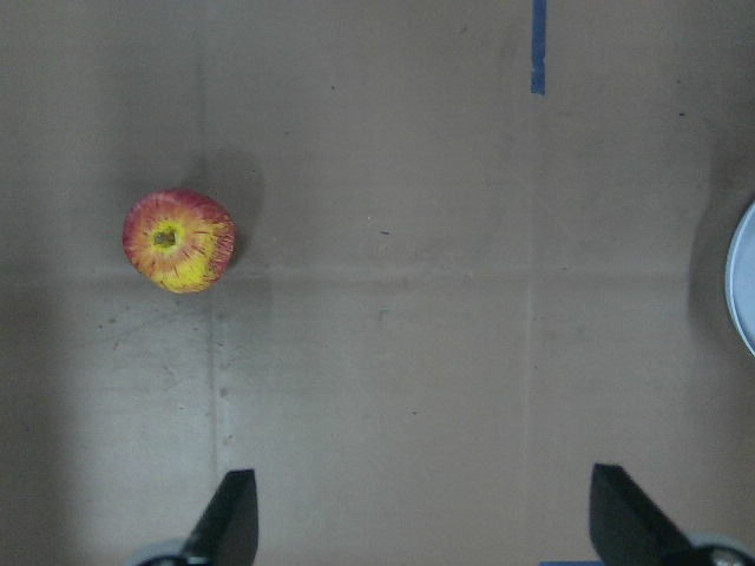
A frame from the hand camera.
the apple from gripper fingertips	25.4 cm.
